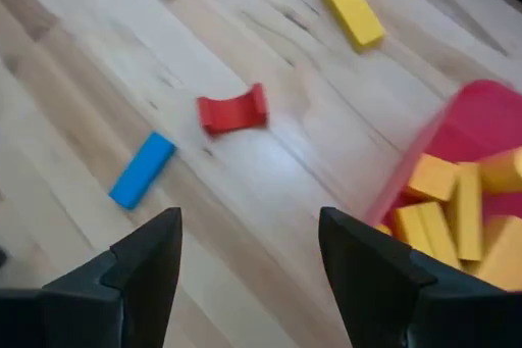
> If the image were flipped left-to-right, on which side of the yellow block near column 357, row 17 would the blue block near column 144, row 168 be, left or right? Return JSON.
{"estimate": "right"}
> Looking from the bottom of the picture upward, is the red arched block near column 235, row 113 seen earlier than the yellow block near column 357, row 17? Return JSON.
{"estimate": "yes"}
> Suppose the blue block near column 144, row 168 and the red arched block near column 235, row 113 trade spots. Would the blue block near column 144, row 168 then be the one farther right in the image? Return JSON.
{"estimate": "yes"}
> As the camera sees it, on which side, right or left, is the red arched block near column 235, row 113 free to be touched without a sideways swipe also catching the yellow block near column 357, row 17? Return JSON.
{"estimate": "left"}
